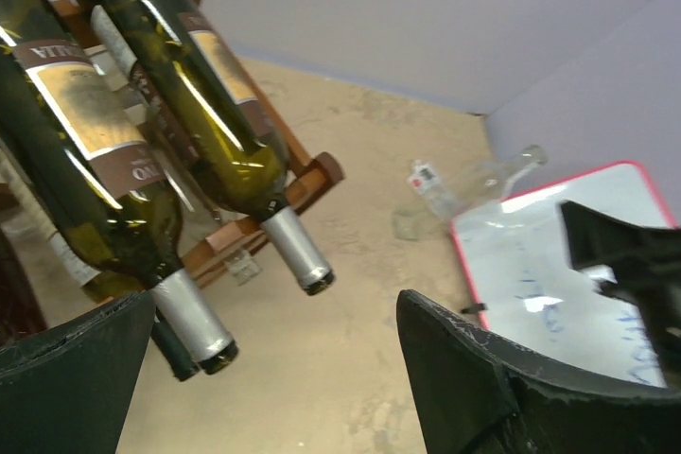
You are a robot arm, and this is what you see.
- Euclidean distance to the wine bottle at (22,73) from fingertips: 195 mm.
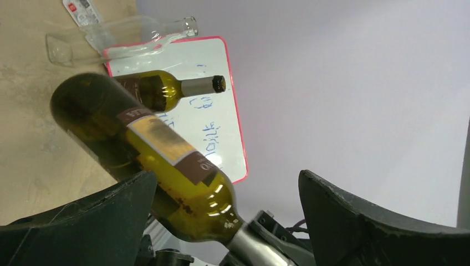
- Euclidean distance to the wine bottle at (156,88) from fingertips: 280 mm.
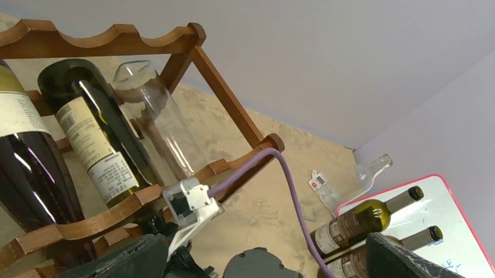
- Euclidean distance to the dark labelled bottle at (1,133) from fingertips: 323 mm.
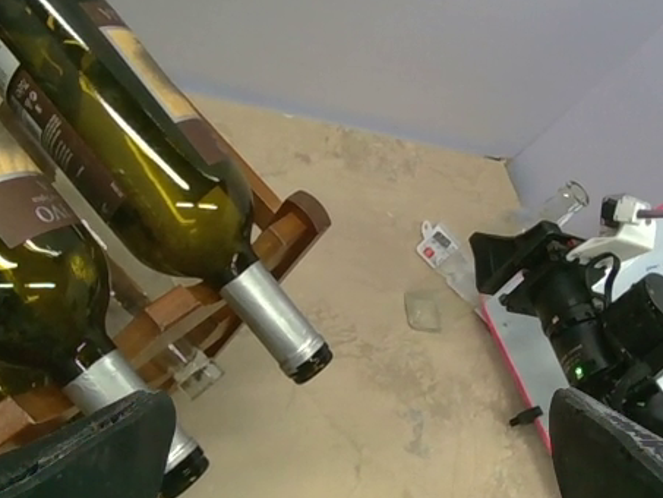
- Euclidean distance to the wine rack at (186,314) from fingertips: 191 mm.
